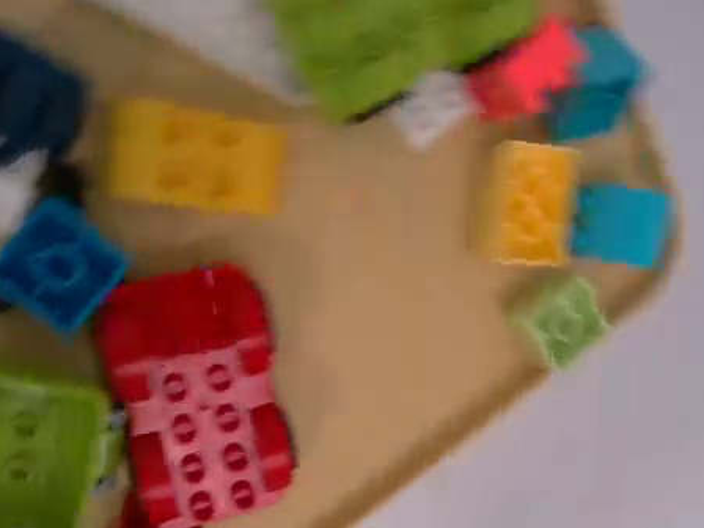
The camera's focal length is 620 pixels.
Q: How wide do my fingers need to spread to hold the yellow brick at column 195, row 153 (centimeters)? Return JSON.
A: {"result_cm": 3.4}
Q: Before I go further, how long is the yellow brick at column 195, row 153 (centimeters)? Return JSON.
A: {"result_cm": 6.0}
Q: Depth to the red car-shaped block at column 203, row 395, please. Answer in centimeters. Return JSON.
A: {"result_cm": 22.0}
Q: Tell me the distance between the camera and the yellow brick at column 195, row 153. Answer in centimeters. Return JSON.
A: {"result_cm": 21.0}
